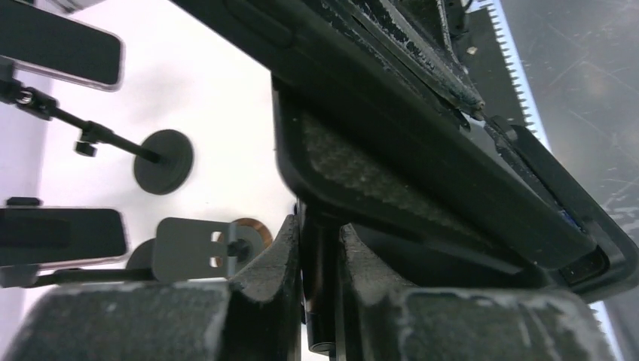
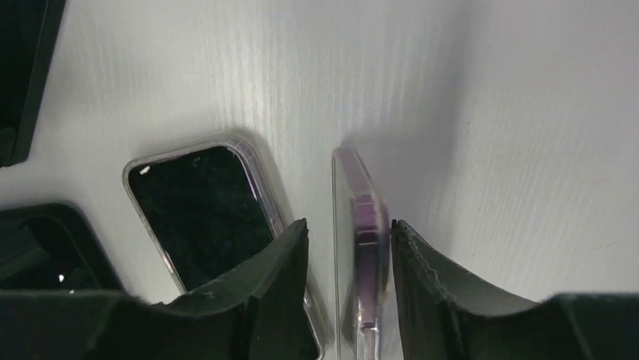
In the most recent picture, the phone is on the left.
